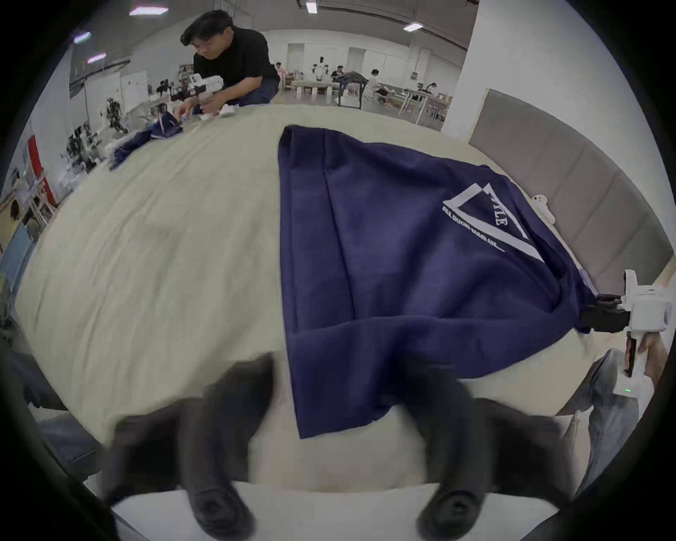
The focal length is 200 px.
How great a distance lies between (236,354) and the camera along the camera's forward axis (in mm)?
129

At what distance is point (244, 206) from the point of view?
0.728 ft

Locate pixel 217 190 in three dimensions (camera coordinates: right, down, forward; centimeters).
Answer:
(-17.3, -11.6, 23.8)

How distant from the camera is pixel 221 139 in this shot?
362 mm

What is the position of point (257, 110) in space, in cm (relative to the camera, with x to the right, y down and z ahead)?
(-33.4, -66.2, 60.3)

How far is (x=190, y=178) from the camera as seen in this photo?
0.829 feet

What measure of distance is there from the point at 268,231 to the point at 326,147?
0.154 m

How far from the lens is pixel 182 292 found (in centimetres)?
14.8

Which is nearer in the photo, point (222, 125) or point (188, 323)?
point (188, 323)

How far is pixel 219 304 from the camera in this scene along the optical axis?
14.8 centimetres

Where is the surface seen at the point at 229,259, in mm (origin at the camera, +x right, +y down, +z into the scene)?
(-106, -12, 176)

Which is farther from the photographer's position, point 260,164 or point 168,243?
point 260,164

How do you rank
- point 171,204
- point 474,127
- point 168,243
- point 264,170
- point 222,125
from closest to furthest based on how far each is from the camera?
point 168,243, point 171,204, point 264,170, point 222,125, point 474,127

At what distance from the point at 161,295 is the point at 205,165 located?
26.6 centimetres

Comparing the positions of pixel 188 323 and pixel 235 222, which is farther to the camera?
pixel 235 222

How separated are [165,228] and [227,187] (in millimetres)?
106

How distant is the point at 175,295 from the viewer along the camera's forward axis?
0.145 meters

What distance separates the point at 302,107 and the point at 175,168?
64.2cm

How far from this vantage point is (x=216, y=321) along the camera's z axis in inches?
5.52

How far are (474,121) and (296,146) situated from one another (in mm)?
1179

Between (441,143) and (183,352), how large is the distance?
89.4 centimetres

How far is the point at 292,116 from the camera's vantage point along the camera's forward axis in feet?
1.730

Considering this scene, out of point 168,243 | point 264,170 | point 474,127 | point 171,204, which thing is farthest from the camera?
point 474,127
